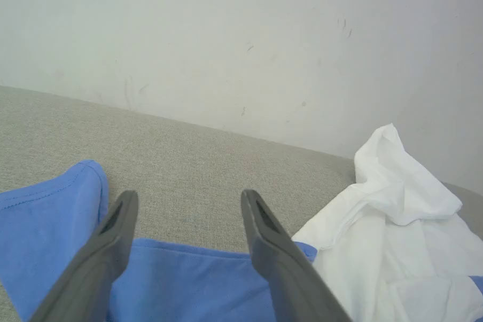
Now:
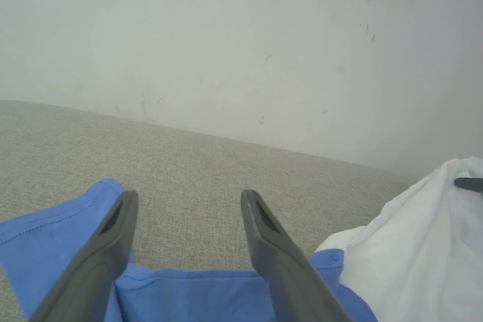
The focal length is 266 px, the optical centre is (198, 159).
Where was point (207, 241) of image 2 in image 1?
[183, 219]
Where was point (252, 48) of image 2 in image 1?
[234, 39]
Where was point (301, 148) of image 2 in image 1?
[280, 139]
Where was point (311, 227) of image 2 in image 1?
[283, 208]
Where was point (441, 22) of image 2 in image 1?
[414, 21]
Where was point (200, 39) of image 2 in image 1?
[183, 28]
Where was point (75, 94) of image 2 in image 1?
[56, 80]
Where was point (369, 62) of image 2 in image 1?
[346, 57]
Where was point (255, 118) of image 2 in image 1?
[237, 109]
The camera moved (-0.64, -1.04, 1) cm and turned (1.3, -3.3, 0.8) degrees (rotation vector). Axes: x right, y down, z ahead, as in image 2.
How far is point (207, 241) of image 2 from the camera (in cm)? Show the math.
In image 1: (183, 219)
Lens distortion: small
Corrected for the turn = (183, 219) rotated by (-1.3, 3.3, -0.8) degrees = (199, 225)
Shift in y = 225 - 241 = -16 px
Pixels from centre = 225 - 159 = 66 px
Depth = (focal length * move down - pixels from centre * move ahead) / shift = (266 * (-1.04) - 66 * 1) / (-16) = (-276.64 - 66) / (-16) = -342.64 / (-16) = 21.4 cm
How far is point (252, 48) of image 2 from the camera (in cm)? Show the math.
In image 1: (234, 39)
Lens distortion: small
Corrected for the turn = (234, 39) rotated by (-1.3, 3.3, -0.8) degrees = (248, 45)
Shift in x = 248 - 252 = -4 px, too small to triangulate
Estimated depth: about 50.8 cm
